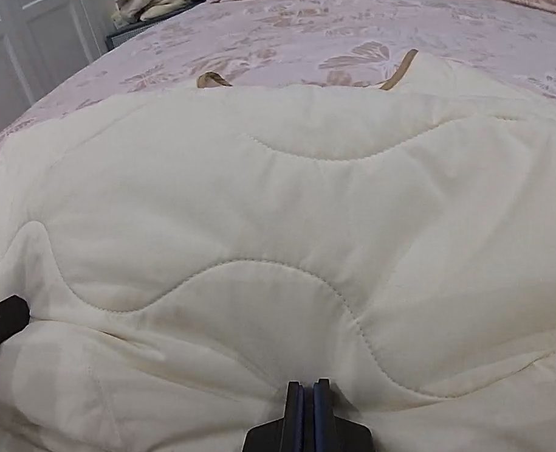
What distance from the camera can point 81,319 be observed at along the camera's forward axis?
5.07 inches

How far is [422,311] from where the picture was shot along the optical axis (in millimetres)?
99

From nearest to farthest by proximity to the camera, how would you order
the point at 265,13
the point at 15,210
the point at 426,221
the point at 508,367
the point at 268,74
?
1. the point at 508,367
2. the point at 426,221
3. the point at 15,210
4. the point at 268,74
5. the point at 265,13

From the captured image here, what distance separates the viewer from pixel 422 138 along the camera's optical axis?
11.7cm

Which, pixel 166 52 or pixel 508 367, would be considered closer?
pixel 508 367

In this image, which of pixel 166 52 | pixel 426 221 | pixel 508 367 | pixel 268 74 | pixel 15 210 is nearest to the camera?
pixel 508 367

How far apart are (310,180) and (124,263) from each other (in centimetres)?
7.0

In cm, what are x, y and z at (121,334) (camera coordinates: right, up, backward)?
(-5.6, -3.6, -12.1)

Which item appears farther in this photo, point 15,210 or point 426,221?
point 15,210

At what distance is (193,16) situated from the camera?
92.5 cm

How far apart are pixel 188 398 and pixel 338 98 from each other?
0.12 metres

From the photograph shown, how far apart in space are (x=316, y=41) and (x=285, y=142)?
0.40m

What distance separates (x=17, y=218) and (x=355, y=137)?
6.55 inches

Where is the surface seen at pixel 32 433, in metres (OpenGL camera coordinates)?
(-0.105, -0.077, -0.114)

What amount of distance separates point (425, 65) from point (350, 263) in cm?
20.3

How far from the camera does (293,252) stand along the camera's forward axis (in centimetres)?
11.5

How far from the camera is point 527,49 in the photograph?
0.40m

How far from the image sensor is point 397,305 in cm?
10.3

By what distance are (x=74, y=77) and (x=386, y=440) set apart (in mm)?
841

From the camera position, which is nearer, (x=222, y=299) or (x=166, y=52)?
(x=222, y=299)

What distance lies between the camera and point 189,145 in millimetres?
136

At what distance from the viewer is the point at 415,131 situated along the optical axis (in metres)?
0.12

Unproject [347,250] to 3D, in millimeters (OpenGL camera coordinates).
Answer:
(21, -7, -111)
